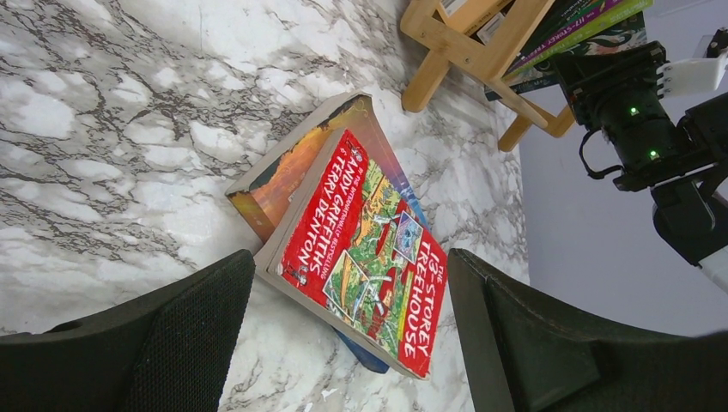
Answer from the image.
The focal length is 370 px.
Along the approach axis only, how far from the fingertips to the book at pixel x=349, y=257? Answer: About 7.1cm.
